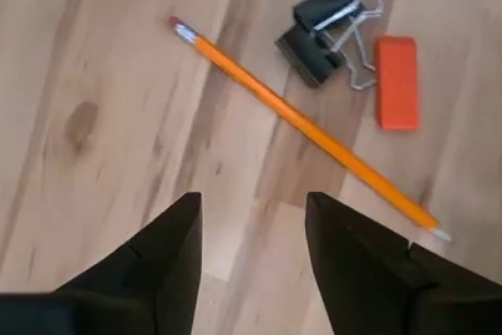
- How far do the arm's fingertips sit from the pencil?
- 118 millimeters.
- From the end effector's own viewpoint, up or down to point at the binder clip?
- Up.
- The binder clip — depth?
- 210 millimeters.
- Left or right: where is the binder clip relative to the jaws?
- Right.
